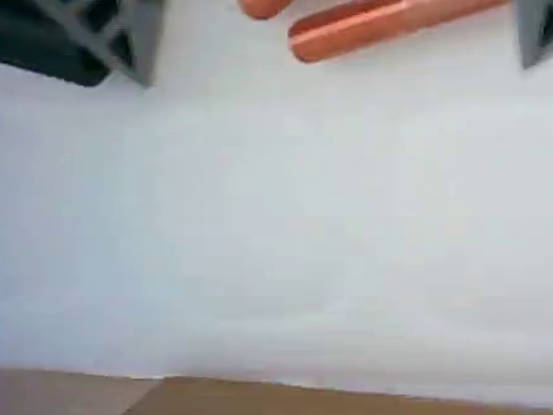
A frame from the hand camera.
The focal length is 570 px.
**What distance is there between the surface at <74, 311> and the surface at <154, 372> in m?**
0.094 meters

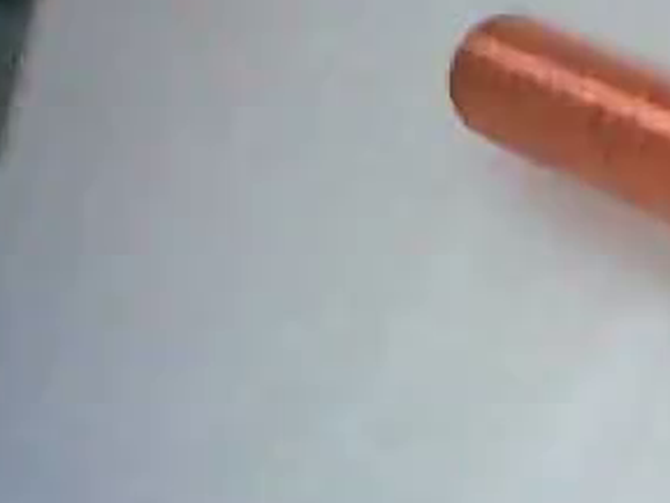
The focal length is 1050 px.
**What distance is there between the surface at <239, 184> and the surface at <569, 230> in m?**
0.053 meters

